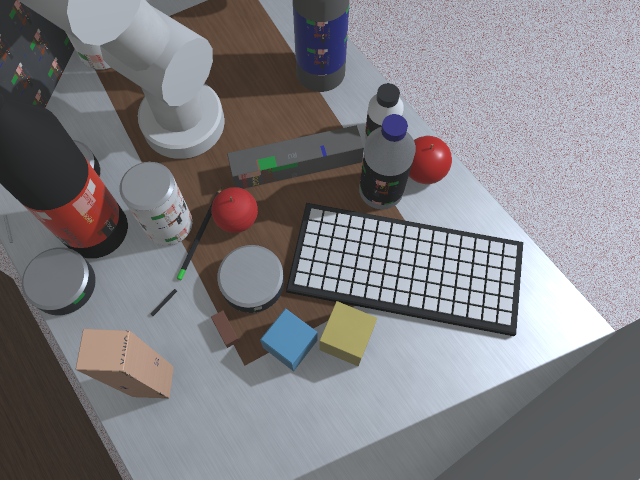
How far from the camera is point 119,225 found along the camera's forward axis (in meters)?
0.804

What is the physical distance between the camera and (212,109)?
2.851ft

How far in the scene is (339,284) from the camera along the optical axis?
2.585 feet

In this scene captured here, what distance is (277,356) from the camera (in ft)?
2.447

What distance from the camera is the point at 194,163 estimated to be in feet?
2.871

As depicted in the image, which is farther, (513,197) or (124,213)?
(513,197)

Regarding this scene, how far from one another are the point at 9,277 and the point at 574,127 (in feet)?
5.936

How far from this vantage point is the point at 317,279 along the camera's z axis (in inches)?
31.12

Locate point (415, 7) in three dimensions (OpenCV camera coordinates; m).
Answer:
(0.343, -0.834, 2.160)

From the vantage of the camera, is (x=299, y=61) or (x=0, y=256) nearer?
(x=299, y=61)

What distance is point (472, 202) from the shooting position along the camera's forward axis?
85.2 centimetres

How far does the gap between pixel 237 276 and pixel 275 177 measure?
16.3cm

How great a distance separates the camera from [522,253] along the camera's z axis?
810 mm

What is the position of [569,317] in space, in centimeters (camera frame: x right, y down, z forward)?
(32.7, 10.2, 78.9)

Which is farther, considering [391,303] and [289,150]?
[289,150]

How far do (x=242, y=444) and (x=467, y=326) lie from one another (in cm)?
31.9

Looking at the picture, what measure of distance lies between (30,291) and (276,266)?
31.3cm

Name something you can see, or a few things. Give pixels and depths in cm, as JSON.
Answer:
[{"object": "block", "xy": [225, 329], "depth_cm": 76.4}, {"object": "box", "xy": [124, 363], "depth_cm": 57.5}]
